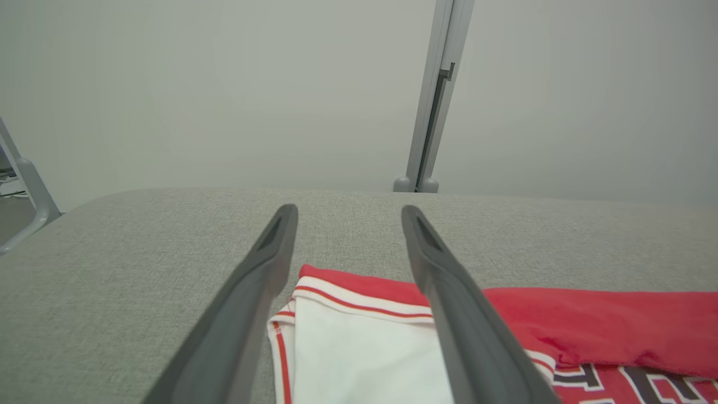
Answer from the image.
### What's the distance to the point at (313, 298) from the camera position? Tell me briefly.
The depth of the point at (313, 298) is 19.7 centimetres.

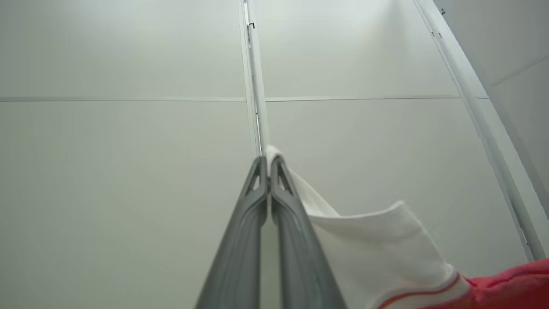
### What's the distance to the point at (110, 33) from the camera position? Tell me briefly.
The depth of the point at (110, 33) is 80.2 centimetres.

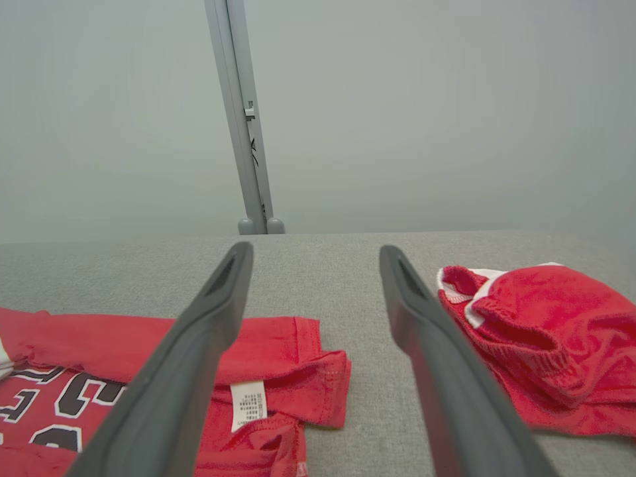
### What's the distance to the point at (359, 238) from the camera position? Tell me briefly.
The depth of the point at (359, 238) is 43.6 centimetres.

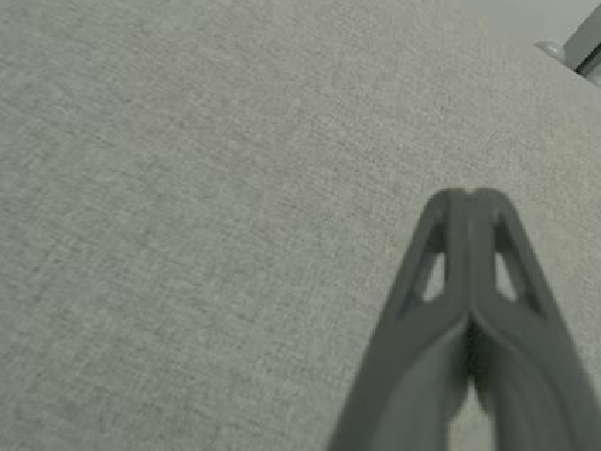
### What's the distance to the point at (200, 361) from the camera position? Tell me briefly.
The depth of the point at (200, 361) is 20.0 centimetres.

